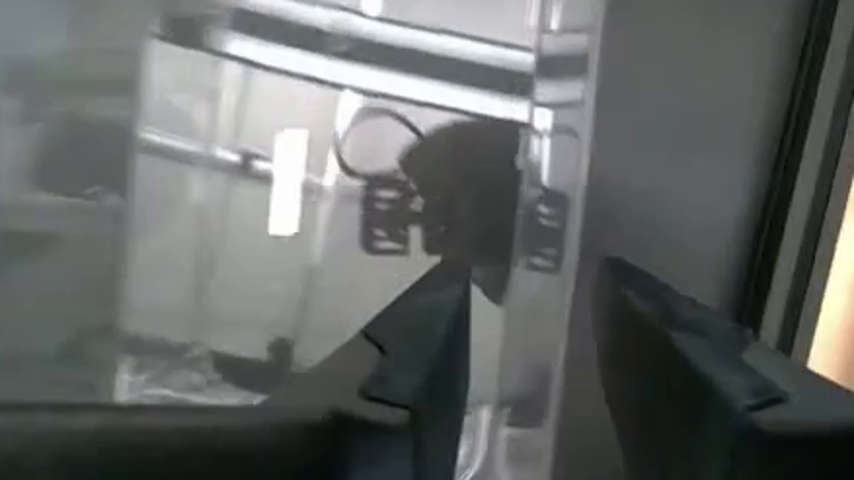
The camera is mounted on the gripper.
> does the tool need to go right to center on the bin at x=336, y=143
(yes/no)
no
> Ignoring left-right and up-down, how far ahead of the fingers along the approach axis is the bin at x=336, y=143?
Close to 12.9 cm.
